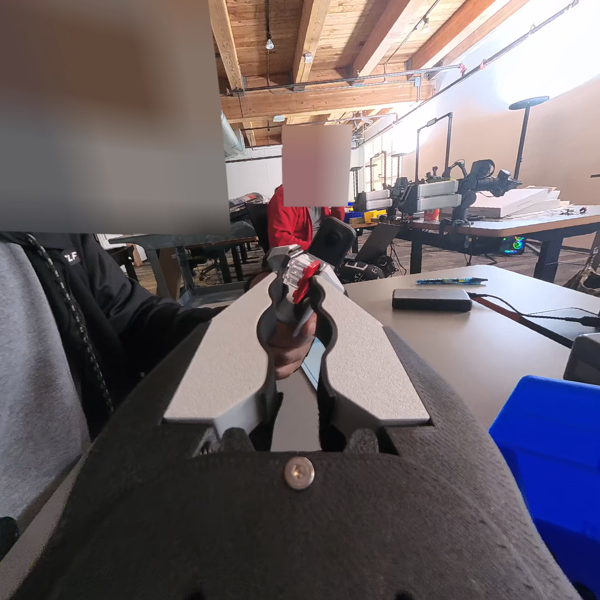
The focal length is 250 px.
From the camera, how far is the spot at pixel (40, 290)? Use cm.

It's 25.2cm away.

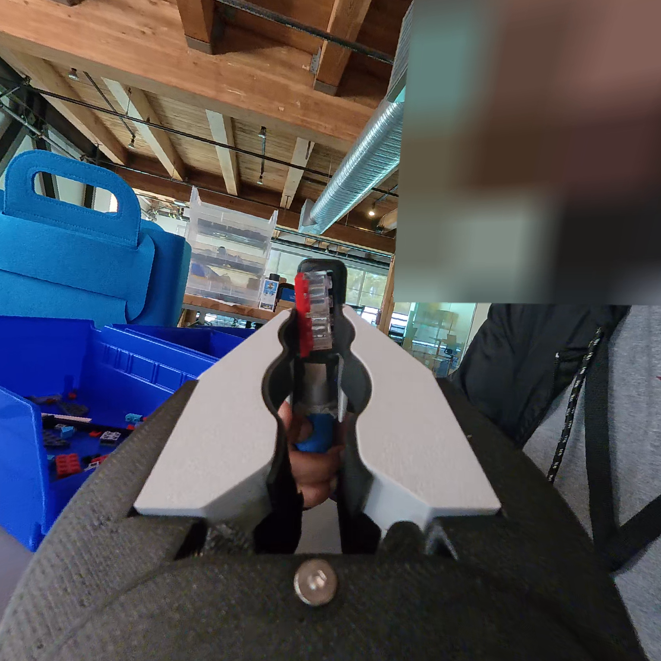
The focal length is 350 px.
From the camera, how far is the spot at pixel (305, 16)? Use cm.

It's 313.0cm away.

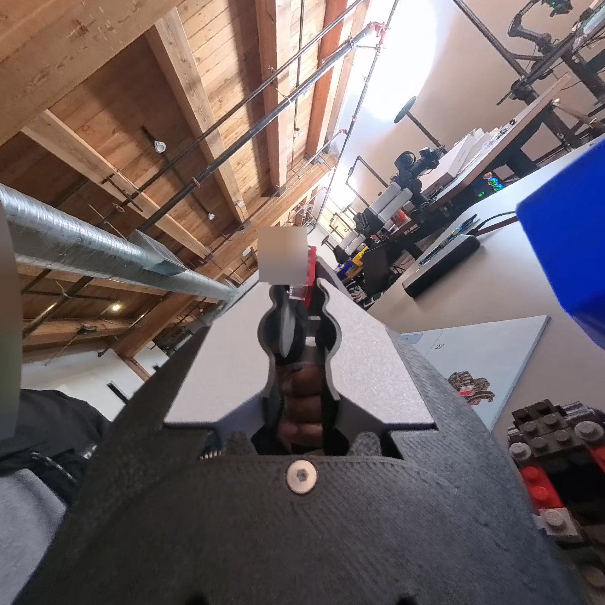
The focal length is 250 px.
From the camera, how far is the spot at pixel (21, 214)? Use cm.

It's 157.7cm away.

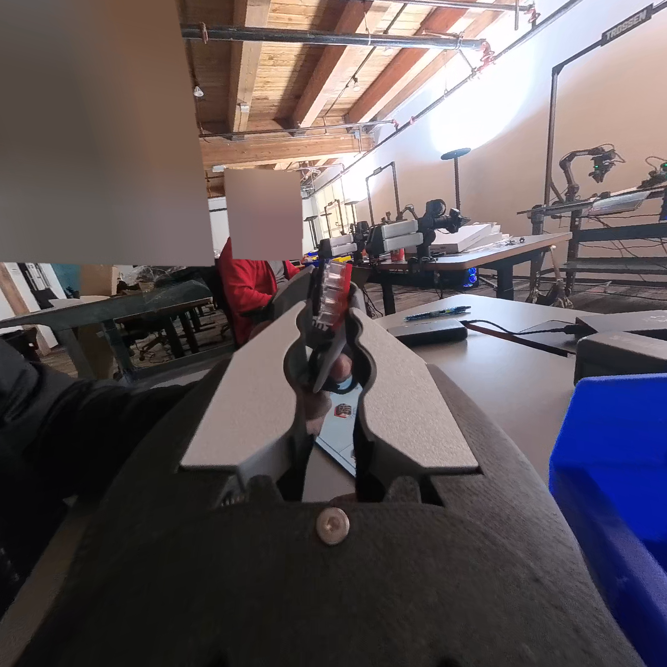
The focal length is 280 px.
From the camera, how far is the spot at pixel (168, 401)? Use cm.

It's 28.7cm away.

